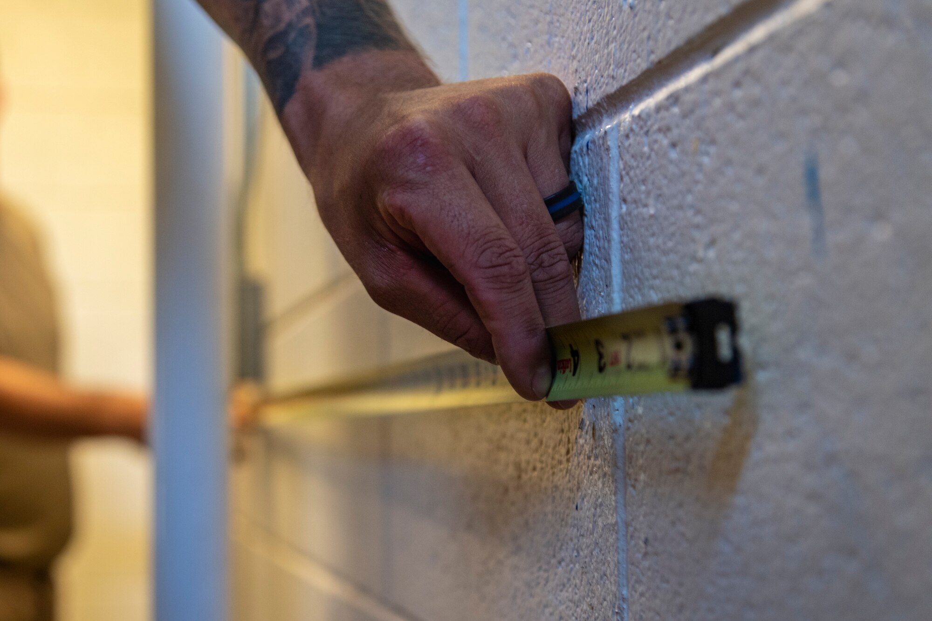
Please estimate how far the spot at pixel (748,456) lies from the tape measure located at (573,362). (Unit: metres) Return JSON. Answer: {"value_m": 0.206}
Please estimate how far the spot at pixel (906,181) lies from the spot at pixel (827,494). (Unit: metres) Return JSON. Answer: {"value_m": 0.254}
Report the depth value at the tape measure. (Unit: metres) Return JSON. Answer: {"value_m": 1.142}
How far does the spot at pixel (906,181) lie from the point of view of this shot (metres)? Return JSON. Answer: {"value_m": 0.886}
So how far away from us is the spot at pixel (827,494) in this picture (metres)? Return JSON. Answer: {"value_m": 0.938}
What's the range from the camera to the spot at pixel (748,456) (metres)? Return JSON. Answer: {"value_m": 1.009}
